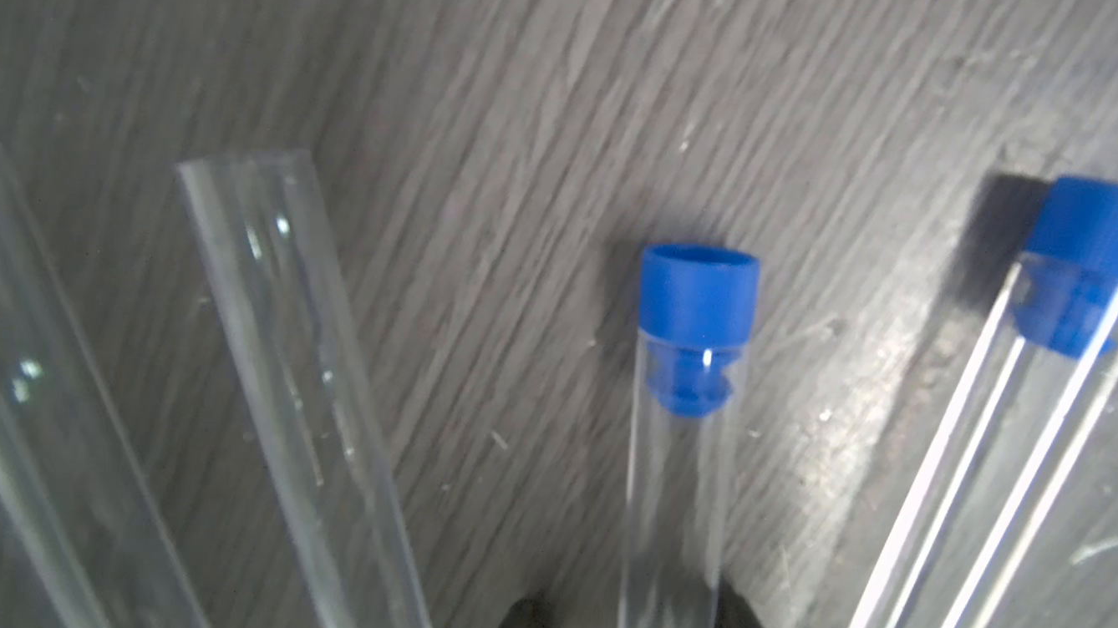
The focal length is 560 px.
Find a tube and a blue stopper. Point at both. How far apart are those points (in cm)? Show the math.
Tube: pixel (261, 225), depth ≈ 8.2 cm
Blue stopper: pixel (701, 284), depth ≈ 7.2 cm
Difference in the image plane ≈ 6.3 cm
Depth difference = 8.2 - 7.2 = 1.0 cm
Straight-line distance = sqrt(difference in the image plane^2 + depth difference^2) = sqrt(6.3^2 + 1.0^2) = 6.4 cm
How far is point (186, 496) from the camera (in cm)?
9.3
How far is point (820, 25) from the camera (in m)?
0.074
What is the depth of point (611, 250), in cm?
8.1
